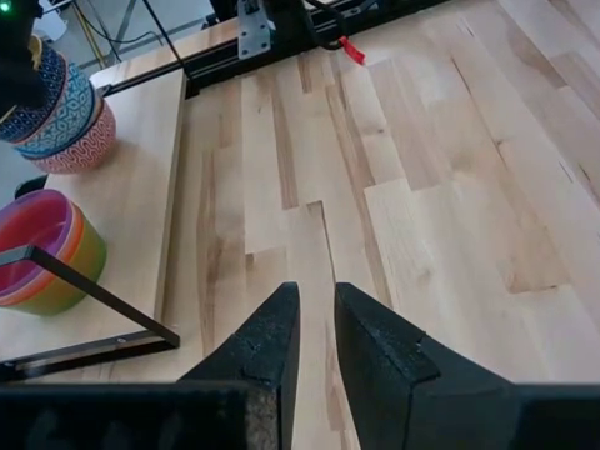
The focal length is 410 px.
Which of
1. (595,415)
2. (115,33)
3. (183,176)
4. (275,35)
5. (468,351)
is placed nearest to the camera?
(595,415)

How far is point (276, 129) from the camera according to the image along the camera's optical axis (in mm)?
513

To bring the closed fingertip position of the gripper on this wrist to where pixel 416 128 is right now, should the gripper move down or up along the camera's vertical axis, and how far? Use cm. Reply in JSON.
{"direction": "up", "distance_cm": 12.5}

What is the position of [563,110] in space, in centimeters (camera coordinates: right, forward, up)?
(25.4, 40.2, 11.1)

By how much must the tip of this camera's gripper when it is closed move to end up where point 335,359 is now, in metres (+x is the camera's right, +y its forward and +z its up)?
(0.024, 0.219, -0.089)

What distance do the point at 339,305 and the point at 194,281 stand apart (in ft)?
1.114

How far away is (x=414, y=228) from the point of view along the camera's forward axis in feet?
1.234

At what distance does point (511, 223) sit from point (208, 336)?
0.287m

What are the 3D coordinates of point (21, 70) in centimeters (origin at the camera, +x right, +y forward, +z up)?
(-25.3, 35.4, 14.1)

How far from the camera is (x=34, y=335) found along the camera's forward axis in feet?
1.228

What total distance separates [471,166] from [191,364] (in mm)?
322

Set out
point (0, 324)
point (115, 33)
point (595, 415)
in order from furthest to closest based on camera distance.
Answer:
point (115, 33)
point (0, 324)
point (595, 415)

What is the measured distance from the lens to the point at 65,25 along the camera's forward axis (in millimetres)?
3470

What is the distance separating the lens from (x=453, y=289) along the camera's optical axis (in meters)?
0.334

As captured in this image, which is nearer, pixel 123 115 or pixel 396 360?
pixel 396 360

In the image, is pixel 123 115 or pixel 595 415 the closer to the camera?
pixel 595 415

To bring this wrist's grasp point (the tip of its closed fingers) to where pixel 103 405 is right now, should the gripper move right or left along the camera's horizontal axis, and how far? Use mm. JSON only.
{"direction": "left", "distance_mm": 22}

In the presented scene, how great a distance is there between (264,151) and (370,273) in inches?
8.46

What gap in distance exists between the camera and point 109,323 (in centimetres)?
35.7

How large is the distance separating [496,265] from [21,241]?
45.4 centimetres

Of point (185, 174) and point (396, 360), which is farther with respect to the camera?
point (185, 174)

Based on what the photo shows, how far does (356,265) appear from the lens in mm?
371

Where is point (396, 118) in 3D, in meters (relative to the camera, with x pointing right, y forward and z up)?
(0.109, 0.463, 0.120)

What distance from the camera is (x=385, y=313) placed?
0.085 metres

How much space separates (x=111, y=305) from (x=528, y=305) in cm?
31.4

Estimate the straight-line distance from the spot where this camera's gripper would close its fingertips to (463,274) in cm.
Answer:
26.3

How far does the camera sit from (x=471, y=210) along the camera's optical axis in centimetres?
36.9
